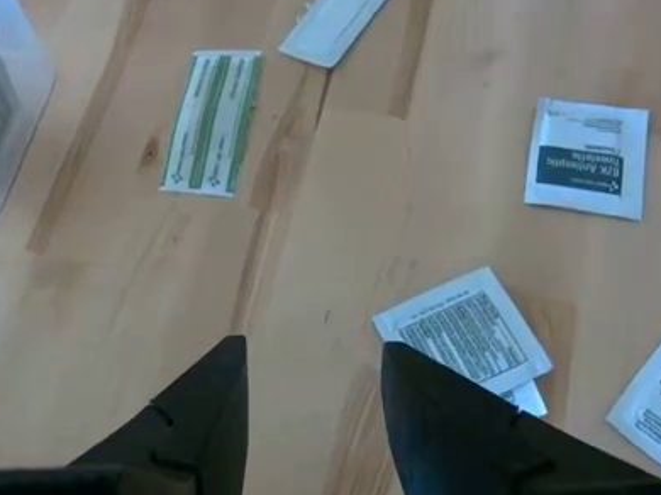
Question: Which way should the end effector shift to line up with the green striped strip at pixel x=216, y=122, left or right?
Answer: Left, I think.

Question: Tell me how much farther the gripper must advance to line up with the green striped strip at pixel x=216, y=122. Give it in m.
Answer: It's 0.203 m.

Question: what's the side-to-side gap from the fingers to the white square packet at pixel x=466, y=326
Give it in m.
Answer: Maybe 0.073 m right.

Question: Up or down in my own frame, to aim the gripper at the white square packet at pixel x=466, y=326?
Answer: Move down.

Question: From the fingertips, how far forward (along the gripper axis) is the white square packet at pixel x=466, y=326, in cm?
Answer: About 11.4 cm.

